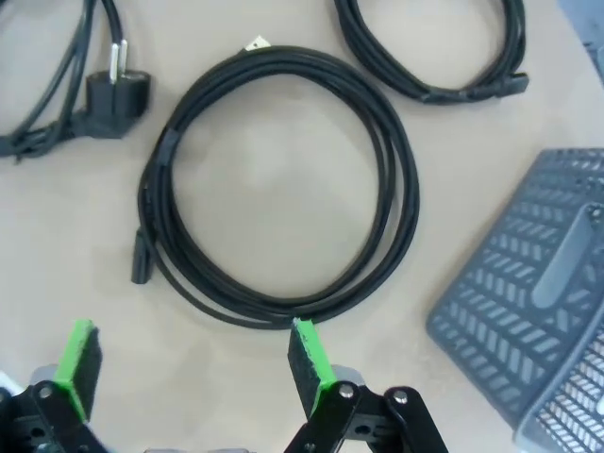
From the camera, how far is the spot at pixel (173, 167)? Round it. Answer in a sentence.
Judging by eye, the spot at pixel (173, 167) is 8 in from the camera.

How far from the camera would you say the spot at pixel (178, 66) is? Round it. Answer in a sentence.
Measured from the camera, the spot at pixel (178, 66) is 7 in away.

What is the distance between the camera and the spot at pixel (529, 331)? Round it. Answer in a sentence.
Measured from the camera, the spot at pixel (529, 331) is 7 in away.

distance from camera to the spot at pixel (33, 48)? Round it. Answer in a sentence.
The depth at the spot at pixel (33, 48) is 6 in.

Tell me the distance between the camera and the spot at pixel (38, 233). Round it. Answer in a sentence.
Looking through the camera, the spot at pixel (38, 233) is about 7 in away.

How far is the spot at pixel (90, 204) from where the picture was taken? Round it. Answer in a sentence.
The spot at pixel (90, 204) has a depth from the camera of 7 in.

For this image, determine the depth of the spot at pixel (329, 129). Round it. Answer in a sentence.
The spot at pixel (329, 129) is at a depth of 8 in.

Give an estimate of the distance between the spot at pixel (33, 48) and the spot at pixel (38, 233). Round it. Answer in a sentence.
The straight-line distance between the spot at pixel (33, 48) and the spot at pixel (38, 233) is 5 in.

